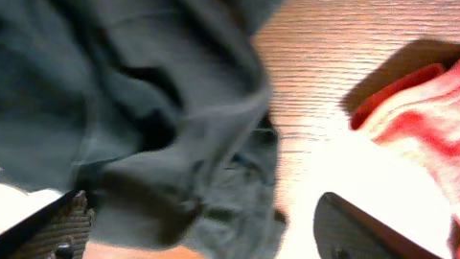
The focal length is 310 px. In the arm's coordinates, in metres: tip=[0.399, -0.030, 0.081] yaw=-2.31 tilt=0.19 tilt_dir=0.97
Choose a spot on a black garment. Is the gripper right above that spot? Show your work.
Black garment: at (81, 74)
Going straight down, the gripper lands at: (231, 87)
Error right in the picture ≈ -0.082 m
Error up in the picture ≈ 0.007 m
Picture right, in the arm's axes = (cos(yaw), sin(yaw)) = (cos(-2.31), sin(-2.31)) = (-0.674, -0.739)
Picture up, in the arm's axes = (-sin(yaw), cos(yaw)) = (0.739, -0.674)
Move = error right * picture right + error up * picture up = -0.082 * (-0.674, -0.739) + 0.007 * (0.739, -0.674) = (0.060, 0.056) m
Target = tip + move = (0.399, -0.030) + (0.060, 0.056) = (0.459, 0.026) m
Length of the move = sqrt(0.060^2 + 0.056^2) = 0.082 m
Lined up (within 0.02 m)? 0.082 >= 0.02, so no
